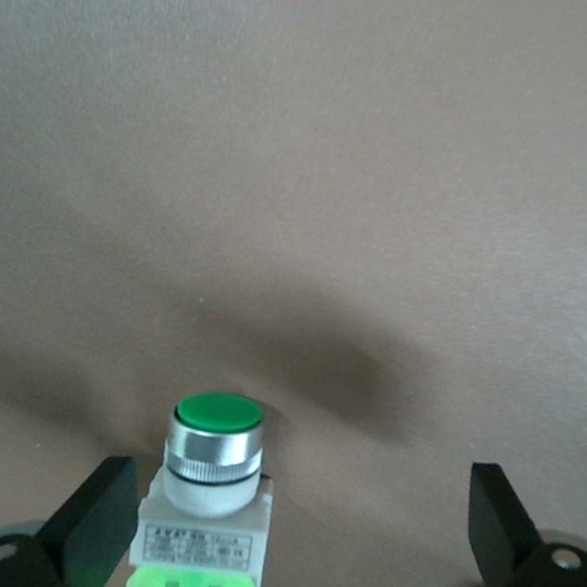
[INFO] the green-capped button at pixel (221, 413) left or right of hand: left
